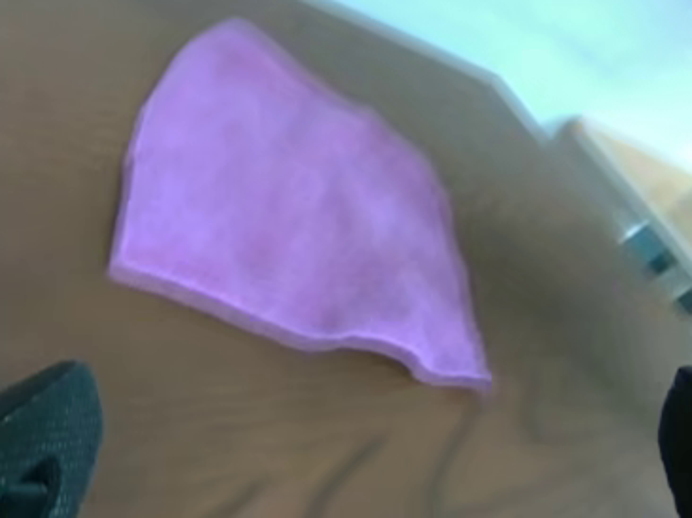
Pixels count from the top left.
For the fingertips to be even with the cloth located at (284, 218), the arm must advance 0.30 metres.
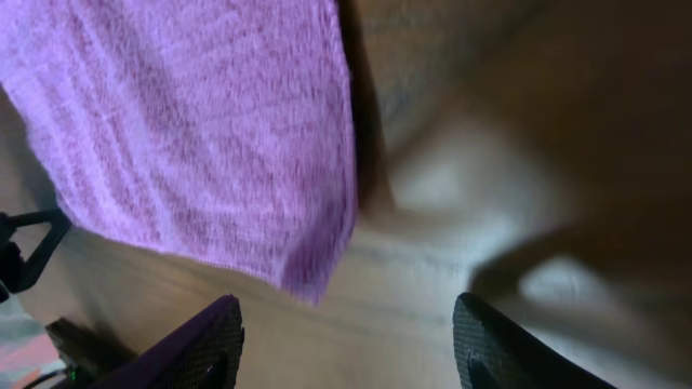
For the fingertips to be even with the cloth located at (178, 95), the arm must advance 0.06 metres.
